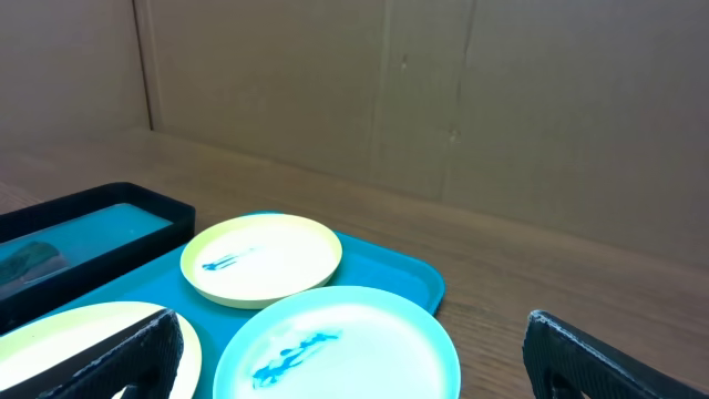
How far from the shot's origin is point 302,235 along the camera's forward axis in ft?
1.62

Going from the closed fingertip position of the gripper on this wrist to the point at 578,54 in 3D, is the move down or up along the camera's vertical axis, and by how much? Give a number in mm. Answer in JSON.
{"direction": "up", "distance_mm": 225}

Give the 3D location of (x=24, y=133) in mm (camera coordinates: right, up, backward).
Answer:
(-723, 143, -789)

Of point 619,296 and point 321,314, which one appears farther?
point 619,296

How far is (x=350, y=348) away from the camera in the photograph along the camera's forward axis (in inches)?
12.61

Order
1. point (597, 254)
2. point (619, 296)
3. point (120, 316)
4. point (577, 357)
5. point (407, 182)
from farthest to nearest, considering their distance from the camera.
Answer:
1. point (407, 182)
2. point (597, 254)
3. point (619, 296)
4. point (120, 316)
5. point (577, 357)

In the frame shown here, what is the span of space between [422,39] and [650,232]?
431 millimetres

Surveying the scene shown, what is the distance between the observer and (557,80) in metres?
0.49

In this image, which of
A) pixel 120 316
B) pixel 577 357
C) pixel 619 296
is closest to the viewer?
pixel 577 357

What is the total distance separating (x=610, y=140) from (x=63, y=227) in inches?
29.53

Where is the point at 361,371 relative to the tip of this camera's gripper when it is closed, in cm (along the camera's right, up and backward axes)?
(0.9, -11.1, -20.5)

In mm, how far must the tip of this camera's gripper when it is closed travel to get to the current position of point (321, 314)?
269

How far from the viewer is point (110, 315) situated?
0.33 m

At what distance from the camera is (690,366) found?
0.34 m

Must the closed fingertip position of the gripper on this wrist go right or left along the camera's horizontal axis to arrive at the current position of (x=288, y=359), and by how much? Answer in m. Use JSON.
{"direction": "left", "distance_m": 0.053}

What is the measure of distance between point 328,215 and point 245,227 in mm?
139

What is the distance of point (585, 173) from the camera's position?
512 mm

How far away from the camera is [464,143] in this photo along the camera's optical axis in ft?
1.92

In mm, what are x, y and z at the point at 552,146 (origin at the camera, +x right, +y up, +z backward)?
(294, 75, -522)

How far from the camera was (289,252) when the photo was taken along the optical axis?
1.523ft

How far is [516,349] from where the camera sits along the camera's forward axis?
0.34 m

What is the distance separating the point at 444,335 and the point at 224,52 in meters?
0.74

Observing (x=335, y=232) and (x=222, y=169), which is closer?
(x=335, y=232)

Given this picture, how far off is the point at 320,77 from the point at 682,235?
2.000 feet

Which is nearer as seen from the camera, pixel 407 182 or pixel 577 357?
pixel 577 357

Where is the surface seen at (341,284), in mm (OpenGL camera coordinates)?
(-11, -99, -414)

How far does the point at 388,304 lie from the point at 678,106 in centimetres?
43.5
